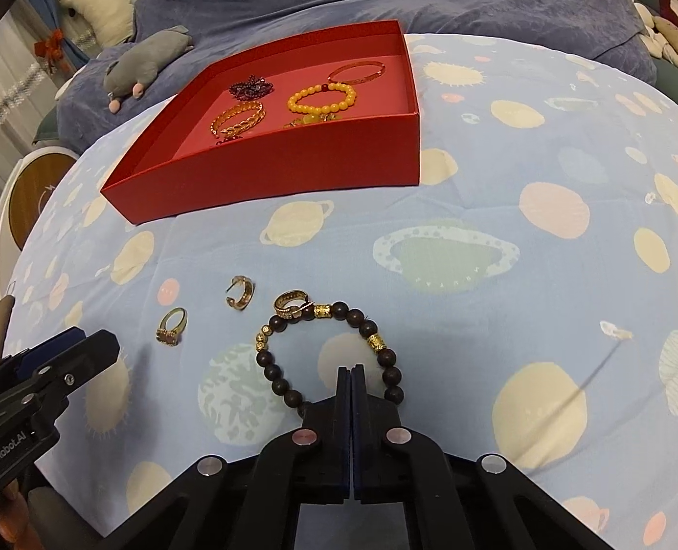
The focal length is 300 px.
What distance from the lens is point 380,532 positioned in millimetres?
87

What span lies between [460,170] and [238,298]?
15.0 cm

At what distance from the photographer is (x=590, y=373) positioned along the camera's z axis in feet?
0.313

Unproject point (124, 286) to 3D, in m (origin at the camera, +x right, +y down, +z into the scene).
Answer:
(-0.166, 0.005, 0.191)

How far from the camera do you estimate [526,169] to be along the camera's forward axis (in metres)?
0.159

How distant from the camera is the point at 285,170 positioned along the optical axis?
168mm

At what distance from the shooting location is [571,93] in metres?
0.202

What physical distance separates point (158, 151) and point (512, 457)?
0.354m

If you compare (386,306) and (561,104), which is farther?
(561,104)

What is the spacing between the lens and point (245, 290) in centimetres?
15.5

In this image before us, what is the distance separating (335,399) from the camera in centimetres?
9.3

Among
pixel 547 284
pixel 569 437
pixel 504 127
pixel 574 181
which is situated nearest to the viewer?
pixel 569 437

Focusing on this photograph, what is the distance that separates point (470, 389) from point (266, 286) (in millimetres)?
111

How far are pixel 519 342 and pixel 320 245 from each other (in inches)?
4.34

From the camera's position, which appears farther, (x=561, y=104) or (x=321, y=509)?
(x=561, y=104)

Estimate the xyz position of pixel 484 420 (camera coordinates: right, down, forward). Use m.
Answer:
(0.058, 0.058, 0.101)

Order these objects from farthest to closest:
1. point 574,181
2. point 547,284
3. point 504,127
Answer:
point 504,127, point 574,181, point 547,284

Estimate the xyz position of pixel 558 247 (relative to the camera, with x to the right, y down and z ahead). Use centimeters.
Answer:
(11.5, -1.7, 12.9)

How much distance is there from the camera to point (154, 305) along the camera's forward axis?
173 millimetres

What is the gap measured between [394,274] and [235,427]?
106mm

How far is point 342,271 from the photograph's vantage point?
15.1 centimetres

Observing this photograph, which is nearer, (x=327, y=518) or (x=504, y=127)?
(x=327, y=518)

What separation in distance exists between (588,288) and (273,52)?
38.5cm
